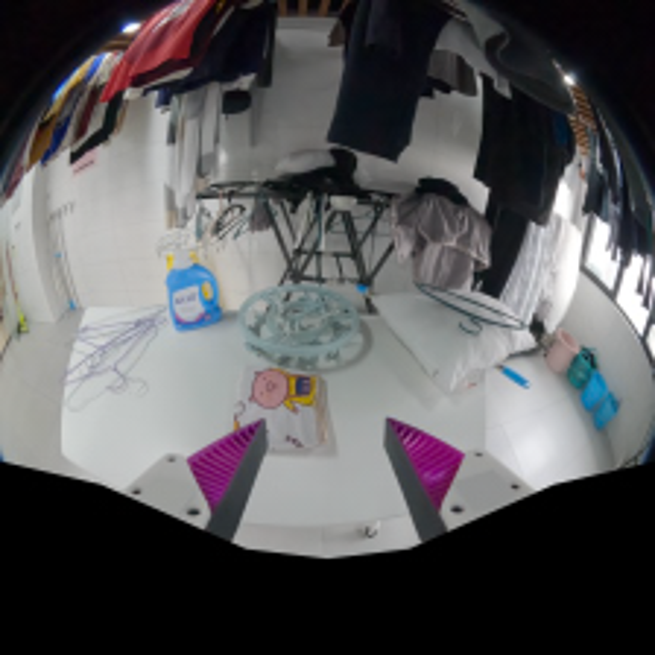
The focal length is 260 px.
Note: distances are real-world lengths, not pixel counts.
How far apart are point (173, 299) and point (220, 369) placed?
0.242 m

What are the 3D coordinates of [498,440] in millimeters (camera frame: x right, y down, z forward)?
(1115, 742, 1264)

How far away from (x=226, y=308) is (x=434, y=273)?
1.618 m

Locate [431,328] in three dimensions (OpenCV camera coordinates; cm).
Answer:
(25.5, 0.6, 59.8)

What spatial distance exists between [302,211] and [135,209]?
1.291 meters

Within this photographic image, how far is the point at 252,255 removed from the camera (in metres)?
1.797

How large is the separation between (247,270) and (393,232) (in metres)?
1.197

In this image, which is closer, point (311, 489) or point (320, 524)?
point (320, 524)

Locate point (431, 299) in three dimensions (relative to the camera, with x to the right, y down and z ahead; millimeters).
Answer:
(290, -75, 676)

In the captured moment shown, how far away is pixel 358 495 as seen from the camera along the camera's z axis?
14.18 inches

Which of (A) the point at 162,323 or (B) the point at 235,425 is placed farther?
(A) the point at 162,323

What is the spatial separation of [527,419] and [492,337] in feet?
4.968

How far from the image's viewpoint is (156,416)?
1.371 feet

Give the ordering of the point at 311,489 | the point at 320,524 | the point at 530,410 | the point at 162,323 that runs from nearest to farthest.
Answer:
the point at 320,524
the point at 311,489
the point at 162,323
the point at 530,410

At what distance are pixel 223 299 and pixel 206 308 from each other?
4.661 ft

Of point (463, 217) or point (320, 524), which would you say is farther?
point (463, 217)

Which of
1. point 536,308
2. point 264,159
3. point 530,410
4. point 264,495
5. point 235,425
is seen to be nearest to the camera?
point 264,495

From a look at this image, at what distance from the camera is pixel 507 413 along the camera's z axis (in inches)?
56.76

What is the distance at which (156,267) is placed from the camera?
5.383 feet

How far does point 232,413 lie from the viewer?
0.466m

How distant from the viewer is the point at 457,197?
111.4 centimetres

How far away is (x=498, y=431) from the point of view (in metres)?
1.320

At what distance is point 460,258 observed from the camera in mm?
1184
